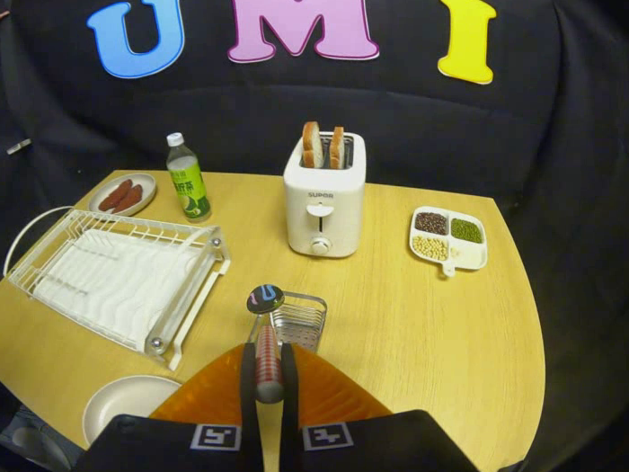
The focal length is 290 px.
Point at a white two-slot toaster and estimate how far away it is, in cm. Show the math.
Pixel: (322, 189)
Endpoints: (286, 190), (362, 196)
Size in pixels = √((362 - 286)² + (196 - 190)²) = 76 px
Actual size ≈ 10.9 cm
Depth = focal length × actual size / size in pixels = 290 × 10.9 / 76 = 41.6 cm
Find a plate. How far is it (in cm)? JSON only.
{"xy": [130, 396], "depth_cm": 30.2}
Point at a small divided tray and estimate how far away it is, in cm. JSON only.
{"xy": [441, 245], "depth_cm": 44.9}
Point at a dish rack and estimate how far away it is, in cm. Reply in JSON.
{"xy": [122, 272], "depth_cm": 49.1}
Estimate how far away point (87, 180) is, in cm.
96.1
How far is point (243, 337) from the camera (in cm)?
38.0
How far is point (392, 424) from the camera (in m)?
0.06
